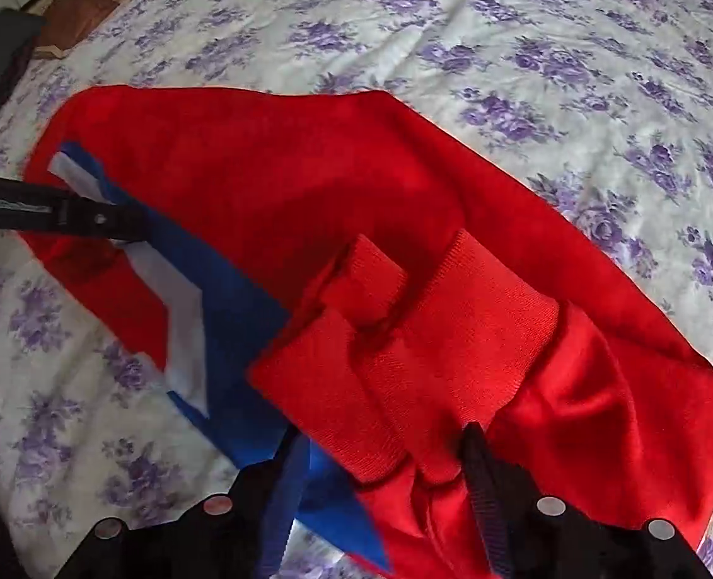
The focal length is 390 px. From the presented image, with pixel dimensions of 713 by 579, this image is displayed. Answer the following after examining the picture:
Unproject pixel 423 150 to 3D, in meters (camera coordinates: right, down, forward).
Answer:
(0.033, -0.073, 0.191)

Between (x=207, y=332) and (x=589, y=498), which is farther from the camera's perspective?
(x=207, y=332)

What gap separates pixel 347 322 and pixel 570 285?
10.1 cm

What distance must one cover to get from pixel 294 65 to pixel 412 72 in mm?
83

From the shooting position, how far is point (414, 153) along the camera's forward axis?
0.636 ft

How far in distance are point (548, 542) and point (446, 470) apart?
4.9 cm

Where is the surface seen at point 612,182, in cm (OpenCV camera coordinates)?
(14.3, -6.6, 18.1)

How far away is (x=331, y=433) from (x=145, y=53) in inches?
16.63

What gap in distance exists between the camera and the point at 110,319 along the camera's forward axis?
0.18 m

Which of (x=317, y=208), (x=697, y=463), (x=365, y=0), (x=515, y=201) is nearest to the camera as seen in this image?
(x=697, y=463)

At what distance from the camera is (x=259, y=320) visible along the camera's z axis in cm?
17.3

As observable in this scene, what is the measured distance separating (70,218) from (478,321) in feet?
0.57

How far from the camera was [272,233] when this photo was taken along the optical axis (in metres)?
0.19

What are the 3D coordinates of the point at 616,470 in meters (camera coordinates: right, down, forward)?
(0.090, 0.061, 0.102)

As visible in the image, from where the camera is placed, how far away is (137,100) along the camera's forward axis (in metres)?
0.21

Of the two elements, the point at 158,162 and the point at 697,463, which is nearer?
the point at 697,463

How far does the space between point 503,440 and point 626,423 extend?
46mm

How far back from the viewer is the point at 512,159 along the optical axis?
7.74 inches

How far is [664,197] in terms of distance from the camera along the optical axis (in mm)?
173

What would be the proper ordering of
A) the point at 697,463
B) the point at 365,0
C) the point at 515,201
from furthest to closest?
1. the point at 365,0
2. the point at 515,201
3. the point at 697,463

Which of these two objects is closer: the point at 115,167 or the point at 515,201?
the point at 515,201

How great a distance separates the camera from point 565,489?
10.7cm

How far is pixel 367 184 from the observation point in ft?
0.63
